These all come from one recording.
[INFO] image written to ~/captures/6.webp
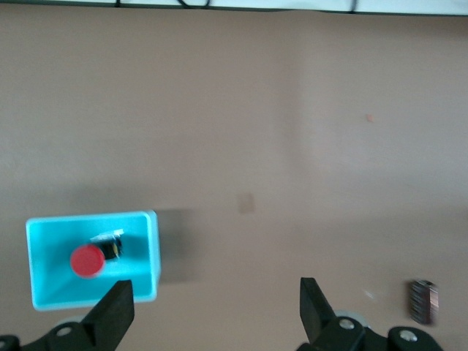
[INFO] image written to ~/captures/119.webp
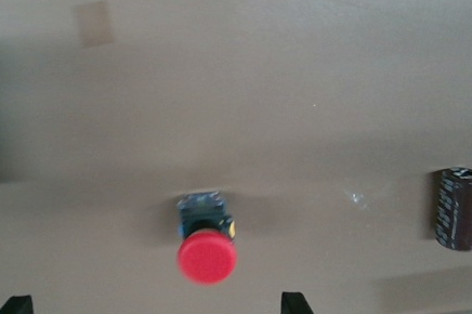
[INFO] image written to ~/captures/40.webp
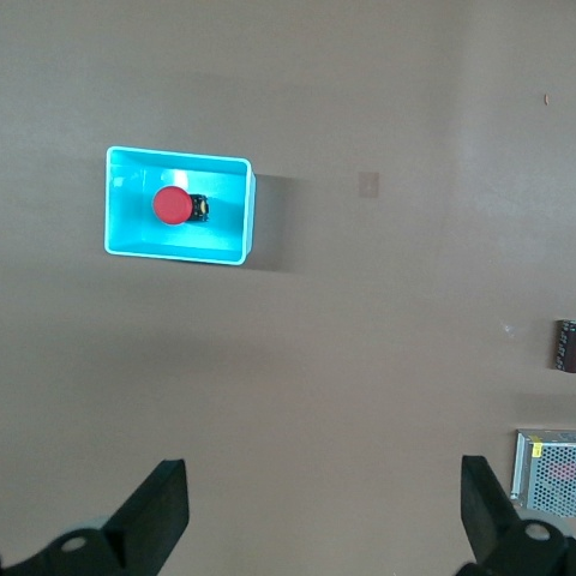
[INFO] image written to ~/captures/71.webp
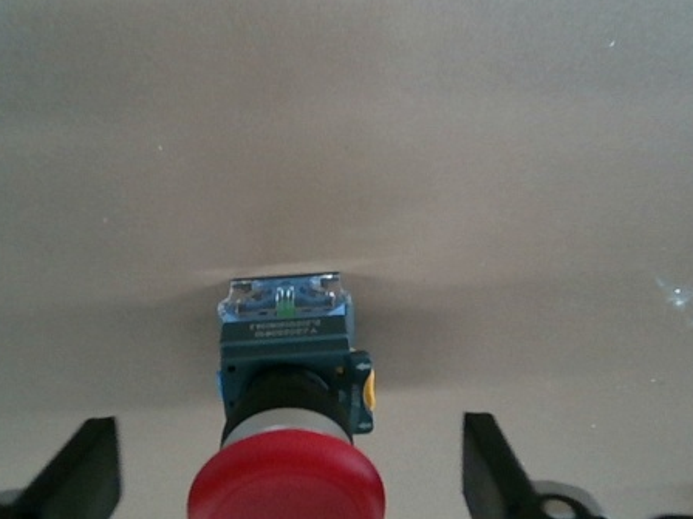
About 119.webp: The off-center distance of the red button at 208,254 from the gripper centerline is 2.4 cm to the right.
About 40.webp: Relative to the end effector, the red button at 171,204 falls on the left.
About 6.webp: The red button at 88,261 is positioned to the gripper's left.
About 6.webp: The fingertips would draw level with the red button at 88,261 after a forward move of 16.3 cm.
